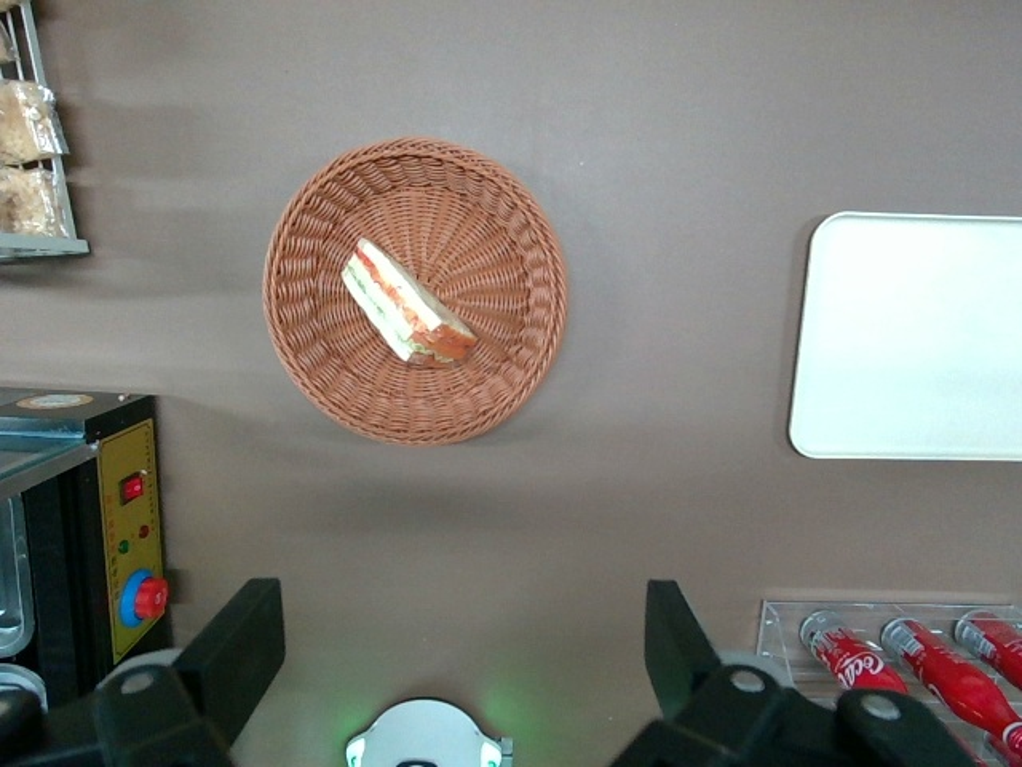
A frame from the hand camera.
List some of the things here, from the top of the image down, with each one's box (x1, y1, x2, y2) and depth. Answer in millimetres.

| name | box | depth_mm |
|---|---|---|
| round wicker basket | [263, 137, 567, 446] | 621 |
| white tray | [790, 213, 1022, 460] | 668 |
| wrapped sandwich | [342, 238, 477, 368] | 538 |
| black yellow toaster machine | [0, 388, 171, 706] | 561 |
| clear plastic organizer | [757, 601, 1022, 765] | 736 |
| red soda can | [800, 610, 907, 693] | 653 |
| red soda can | [880, 618, 1022, 756] | 598 |

